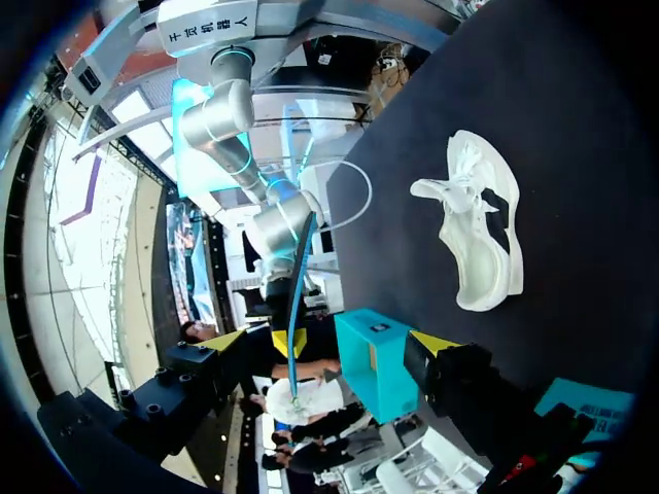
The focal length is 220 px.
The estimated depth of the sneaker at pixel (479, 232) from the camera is 23 centimetres.
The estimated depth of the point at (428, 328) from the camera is 50 centimetres.
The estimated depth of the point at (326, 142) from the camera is 225 centimetres.
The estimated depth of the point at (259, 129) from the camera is 332 centimetres.
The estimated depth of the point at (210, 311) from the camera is 597 centimetres.
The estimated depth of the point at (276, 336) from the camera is 27 centimetres.
